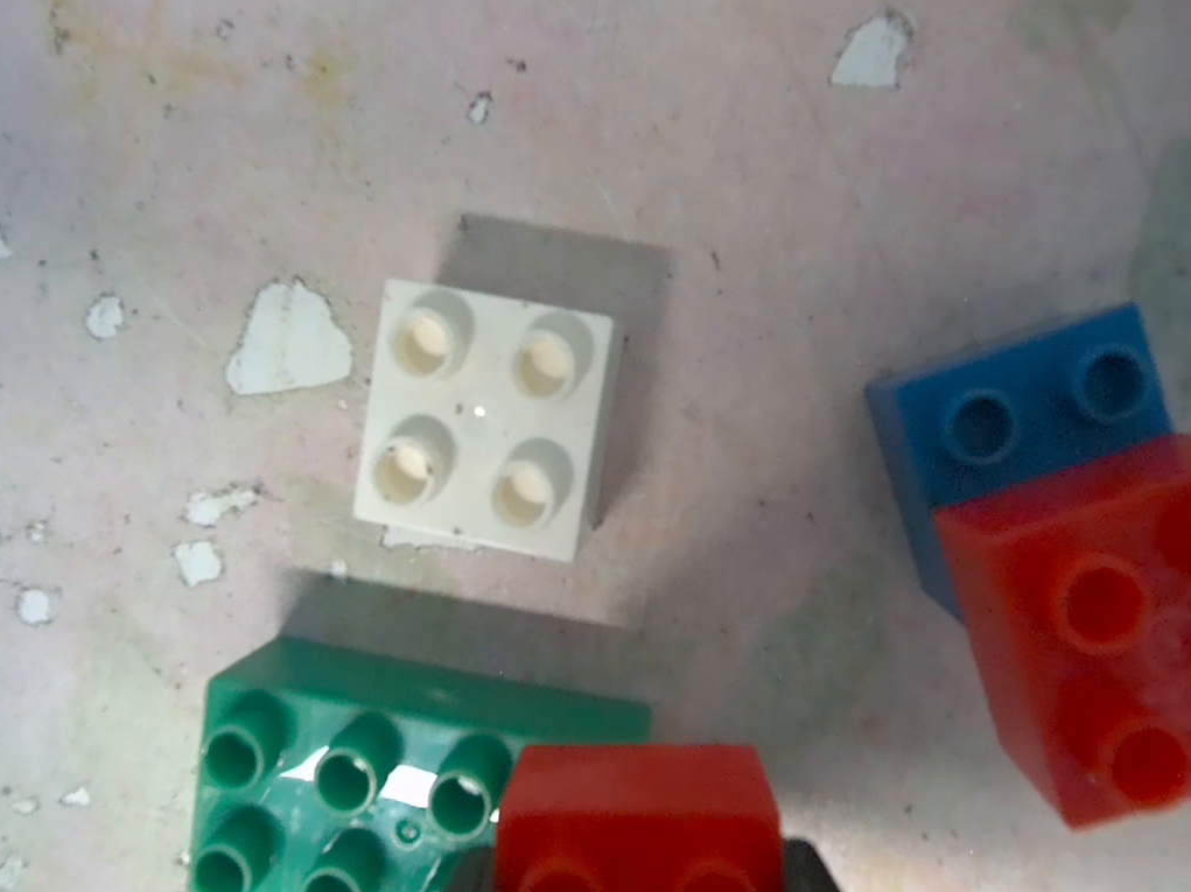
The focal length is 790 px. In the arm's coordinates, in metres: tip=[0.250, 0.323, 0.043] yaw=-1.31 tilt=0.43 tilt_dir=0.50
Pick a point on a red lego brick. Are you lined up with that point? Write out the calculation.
Red lego brick: at (639, 865)
Where the gripper would land: (618, 868)
Error right in the picture ≈ 0.004 m
Error up in the picture ≈ 0.007 m
Picture right, in the arm's axes = (cos(yaw), sin(yaw)) = (cos(-1.31), sin(-1.31)) = (0.258, -0.966)
Picture up, in the arm's axes = (-sin(yaw), cos(yaw)) = (0.966, 0.258)
Move = error right · picture right + error up · picture up = 0.004 · (0.258, -0.966) + 0.007 · (0.966, 0.258) = (0.008, -0.002) m
New position = tip + move = (0.250, 0.323) + (0.008, -0.002) = (0.258, 0.321) m
Distance to move = √(0.008² + (-0.002)²) = 0.008 m
Lined up (within 0.02 m)? 0.008 < 0.02, so yes
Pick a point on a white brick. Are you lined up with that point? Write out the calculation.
White brick: at (485, 421)
Where the gripper would land: (618, 868)
Error right in the picture ≈ -0.020 m
Error up in the picture ≈ 0.050 m
Picture right, in the arm's axes = (cos(yaw), sin(yaw)) = (cos(-1.31), sin(-1.31)) = (0.258, -0.966)
Picture up, in the arm's axes = (-sin(yaw), cos(yaw)) = (0.966, 0.258)
Move = error right · picture right + error up · picture up = -0.020 · (0.258, -0.966) + 0.050 · (0.966, 0.258) = (0.043, 0.032) m
New position = tip + move = (0.250, 0.323) + (0.043, 0.032) = (0.293, 0.355) m
Distance to move = √(0.043² + 0.032²) = 0.054 m
Lined up (within 0.02 m)? 0.054 ≥ 0.02, so no
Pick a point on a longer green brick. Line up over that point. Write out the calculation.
Longer green brick: at (326, 793)
Where the gripper would land: (618, 868)
Error right in the picture ≈ -0.042 m
Error up in the picture ≈ 0.000 m
Picture right, in the arm's axes = (cos(yaw), sin(yaw)) = (cos(-1.31), sin(-1.31)) = (0.258, -0.966)
Picture up, in the arm's axes = (-sin(yaw), cos(yaw)) = (0.966, 0.258)
Move = error right · picture right + error up · picture up = -0.042 · (0.258, -0.966) + 0.000 · (0.966, 0.258) = (-0.011, 0.041) m
New position = tip + move = (0.250, 0.323) + (-0.011, 0.041) = (0.239, 0.364) m
Distance to move = √((-0.011)² + 0.041²) = 0.042 m
Already lined up (within 0.02 m)? 0.042 ≥ 0.02, so no
